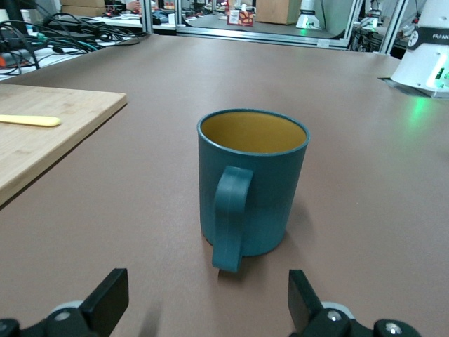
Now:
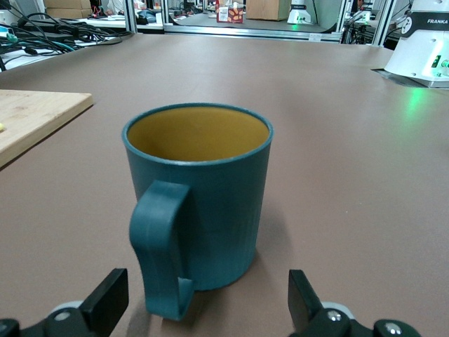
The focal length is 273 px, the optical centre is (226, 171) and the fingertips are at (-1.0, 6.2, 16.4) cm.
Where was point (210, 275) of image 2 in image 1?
[253, 244]
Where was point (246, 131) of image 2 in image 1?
[285, 133]
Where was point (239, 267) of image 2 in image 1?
[275, 239]
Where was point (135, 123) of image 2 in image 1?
[204, 122]
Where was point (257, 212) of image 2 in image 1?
[292, 197]
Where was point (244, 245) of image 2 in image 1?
[281, 221]
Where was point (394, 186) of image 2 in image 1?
[398, 184]
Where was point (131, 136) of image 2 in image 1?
[204, 131]
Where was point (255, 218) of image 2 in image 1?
[290, 201]
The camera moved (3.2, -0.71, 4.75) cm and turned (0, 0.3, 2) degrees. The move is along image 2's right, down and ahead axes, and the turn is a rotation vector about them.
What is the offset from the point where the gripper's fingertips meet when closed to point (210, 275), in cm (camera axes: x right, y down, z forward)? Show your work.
In image 1: (253, 244)
Lens distortion: small
Without the rotation = (253, 244) rotated by (0, -0.3, -2) degrees = (254, 243)
Parallax in x = 254 − 210 = 44 px
Pixels from centre = 254 − 226 = 28 px
Depth = (focal length × move right − pixels from centre × move ahead) ÷ parallax = (273 × 3.2 − 28 × 4.75) ÷ 44 = (873.6 − 133) ÷ 44 = 740.6 ÷ 44 = 16.8 cm
Right of the camera = (x − centre x) × depth ÷ focal length = (210 − 226) × 16.8 ÷ 273 = -1.0 cm
Down from the camera = (y − centre y) × depth ÷ focal length = (275 − 171) × 16.8 ÷ 273 = 6.4 cm
From the fingertips = (right, down, depth) − fingertips = (-1.0, 6.4, 16.8) − (-1.0, 6.2, 16.4) = (0.0, 0.2, 0.4) cm
Between the fingers? yes
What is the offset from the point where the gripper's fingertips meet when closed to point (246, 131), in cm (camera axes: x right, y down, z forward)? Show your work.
In image 1: (285, 133)
Lens distortion: small
Without the rotation = (285, 133) rotated by (0, -0.3, -2) degrees = (282, 131)
Parallax in x = 282 − 246 = 36 px
Pixels from centre = 282 − 226 = 56 px
Depth = (focal length × move right − pixels from centre × move ahead) ÷ parallax = (273 × 3.2 − 56 × 4.75) ÷ 36 = (873.6 − 266) ÷ 36 = 607.6 ÷ 36 = 16.9 cm
Right of the camera = (x − centre x) × depth ÷ focal length = (246 − 226) × 16.9 ÷ 273 = 1.2 cm
Down from the camera = (y − centre y) × depth ÷ focal length = (131 − 171) × 16.9 ÷ 273 = -2.5 cm
From the fingertips = (right, down, depth) − fingertips = (1.2, -2.5, 16.9) − (-1.0, 6.2, 16.4) = (2.2, -8.7, 0.5) cm
Between the fingers? no
